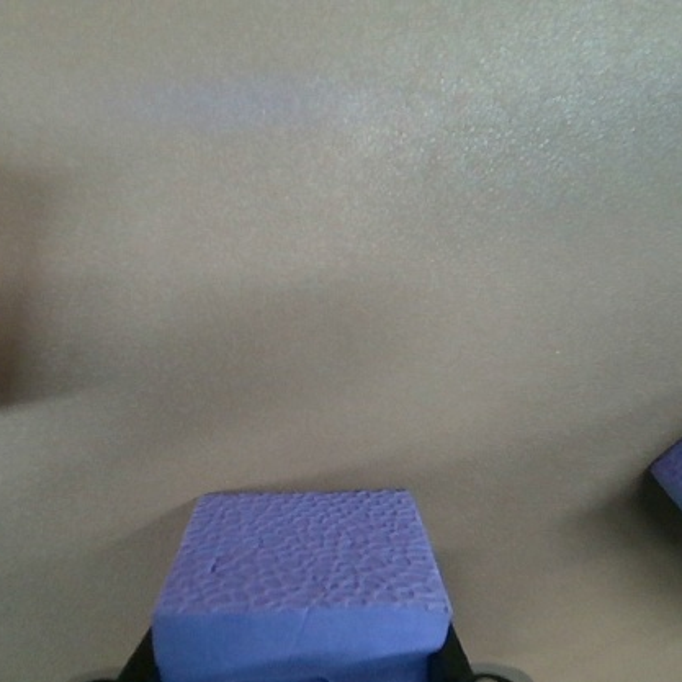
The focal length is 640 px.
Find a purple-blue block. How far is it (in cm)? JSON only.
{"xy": [301, 612], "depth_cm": 12.1}
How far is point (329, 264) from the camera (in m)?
0.161
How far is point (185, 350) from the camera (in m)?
0.164
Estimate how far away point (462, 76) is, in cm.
15.2
